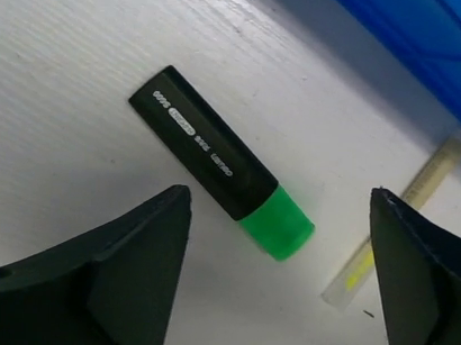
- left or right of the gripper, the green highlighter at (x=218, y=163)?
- Left
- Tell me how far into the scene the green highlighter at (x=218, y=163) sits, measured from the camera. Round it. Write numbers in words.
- Eight inches
